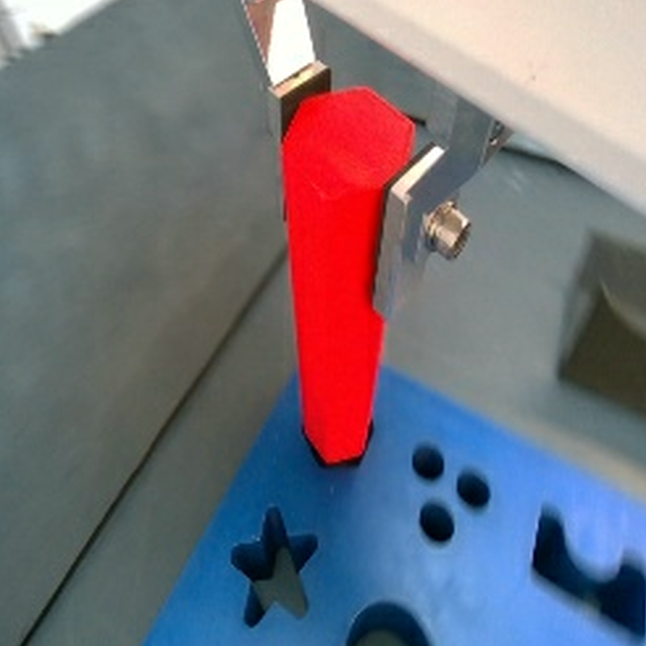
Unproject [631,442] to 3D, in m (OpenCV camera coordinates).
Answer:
(0.220, 0.064, 0.293)

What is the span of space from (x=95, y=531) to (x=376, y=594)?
0.191 m

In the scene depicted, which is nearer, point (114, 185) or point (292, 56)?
point (292, 56)

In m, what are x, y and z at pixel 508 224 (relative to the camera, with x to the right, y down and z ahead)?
(0.187, -0.075, 0.417)

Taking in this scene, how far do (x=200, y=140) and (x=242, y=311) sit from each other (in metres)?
0.116

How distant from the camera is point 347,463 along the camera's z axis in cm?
23.7

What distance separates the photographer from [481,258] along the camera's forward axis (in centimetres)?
39.3

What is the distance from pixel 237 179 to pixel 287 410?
188 mm

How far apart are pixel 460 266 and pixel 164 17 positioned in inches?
12.22

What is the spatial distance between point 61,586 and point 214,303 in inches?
7.11

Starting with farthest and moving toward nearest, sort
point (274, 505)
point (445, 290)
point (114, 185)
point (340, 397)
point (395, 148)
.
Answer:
point (445, 290)
point (114, 185)
point (274, 505)
point (340, 397)
point (395, 148)

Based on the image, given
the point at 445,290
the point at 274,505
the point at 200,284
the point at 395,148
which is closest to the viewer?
the point at 395,148

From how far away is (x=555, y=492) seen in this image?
226mm

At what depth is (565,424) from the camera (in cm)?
30.2

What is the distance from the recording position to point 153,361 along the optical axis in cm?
30.7

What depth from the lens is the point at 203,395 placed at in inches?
12.85

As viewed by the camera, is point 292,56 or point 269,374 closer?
point 292,56

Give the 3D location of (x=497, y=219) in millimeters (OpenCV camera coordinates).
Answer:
(179, -80, 422)

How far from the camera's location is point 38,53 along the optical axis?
0.282 meters

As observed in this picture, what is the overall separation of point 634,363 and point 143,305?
1.151ft

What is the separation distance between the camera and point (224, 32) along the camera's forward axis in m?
0.382

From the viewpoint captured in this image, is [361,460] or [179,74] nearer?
[361,460]

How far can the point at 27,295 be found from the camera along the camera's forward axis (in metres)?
0.260
